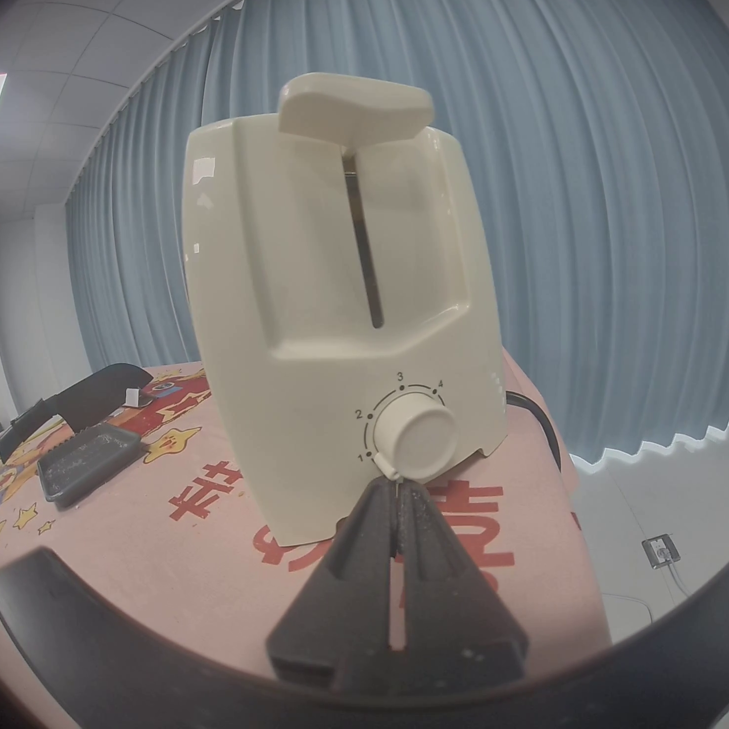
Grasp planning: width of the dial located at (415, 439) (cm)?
approximately 3.0 centimetres

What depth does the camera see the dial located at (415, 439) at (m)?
approximately 0.082 metres

